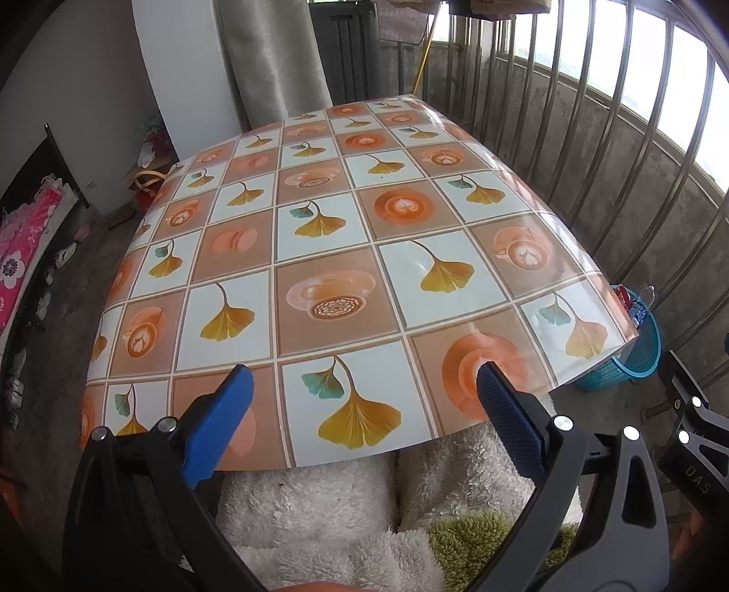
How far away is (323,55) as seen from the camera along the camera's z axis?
2.307ft

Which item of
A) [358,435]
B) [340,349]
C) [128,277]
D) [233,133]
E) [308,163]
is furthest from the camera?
[233,133]

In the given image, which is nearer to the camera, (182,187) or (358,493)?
(358,493)

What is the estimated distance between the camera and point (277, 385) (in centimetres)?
18.5

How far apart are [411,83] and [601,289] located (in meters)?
1.676

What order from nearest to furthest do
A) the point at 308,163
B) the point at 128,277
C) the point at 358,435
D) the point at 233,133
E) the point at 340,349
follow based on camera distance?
the point at 358,435 < the point at 340,349 < the point at 128,277 < the point at 308,163 < the point at 233,133

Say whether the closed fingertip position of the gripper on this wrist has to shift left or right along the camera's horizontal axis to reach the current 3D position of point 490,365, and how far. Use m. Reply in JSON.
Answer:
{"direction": "right", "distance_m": 0.051}

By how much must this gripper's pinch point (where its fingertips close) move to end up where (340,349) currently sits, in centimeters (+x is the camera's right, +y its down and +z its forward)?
(-1.9, 0.8, 7.1)

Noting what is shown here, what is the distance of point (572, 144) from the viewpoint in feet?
2.548

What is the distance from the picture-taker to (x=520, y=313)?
0.677 feet

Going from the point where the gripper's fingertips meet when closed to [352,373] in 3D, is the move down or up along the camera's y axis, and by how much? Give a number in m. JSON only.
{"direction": "down", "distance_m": 0.023}

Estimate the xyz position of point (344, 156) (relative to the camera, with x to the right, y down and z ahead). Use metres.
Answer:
(-0.034, -0.202, 0.387)

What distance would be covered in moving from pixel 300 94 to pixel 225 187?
651mm

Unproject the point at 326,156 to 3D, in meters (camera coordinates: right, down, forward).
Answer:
(-0.062, -0.207, 0.393)

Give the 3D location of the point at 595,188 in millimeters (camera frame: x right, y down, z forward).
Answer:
(875, -390, 748)

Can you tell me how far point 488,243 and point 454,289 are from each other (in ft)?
0.234

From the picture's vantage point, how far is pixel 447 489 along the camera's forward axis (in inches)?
6.29

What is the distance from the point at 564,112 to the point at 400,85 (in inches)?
38.95

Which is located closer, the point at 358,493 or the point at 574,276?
the point at 358,493

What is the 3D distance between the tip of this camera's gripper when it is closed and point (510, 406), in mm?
71

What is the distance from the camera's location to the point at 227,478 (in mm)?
154

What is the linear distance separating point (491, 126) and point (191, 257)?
150.7 centimetres

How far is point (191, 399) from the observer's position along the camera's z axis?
0.577 feet

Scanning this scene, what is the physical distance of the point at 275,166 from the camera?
38.7cm

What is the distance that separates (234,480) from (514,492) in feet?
0.658

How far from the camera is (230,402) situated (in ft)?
0.290
